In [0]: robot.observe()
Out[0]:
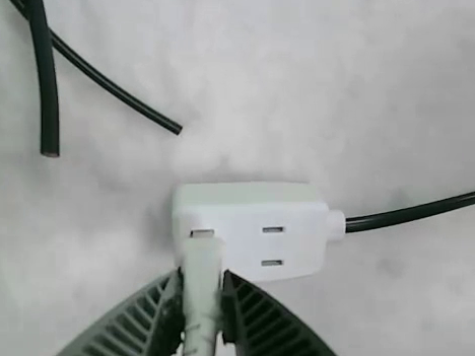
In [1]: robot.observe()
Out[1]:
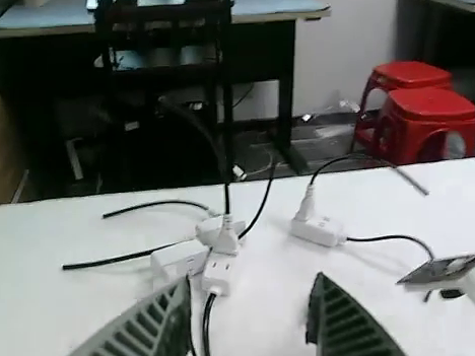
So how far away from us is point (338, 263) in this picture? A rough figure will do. 17 inches
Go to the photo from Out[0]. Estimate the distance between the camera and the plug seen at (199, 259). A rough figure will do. 5 inches
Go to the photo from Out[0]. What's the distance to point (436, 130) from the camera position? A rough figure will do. 6 inches
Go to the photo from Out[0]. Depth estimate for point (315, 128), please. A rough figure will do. 6 inches
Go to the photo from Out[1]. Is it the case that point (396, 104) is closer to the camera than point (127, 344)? No
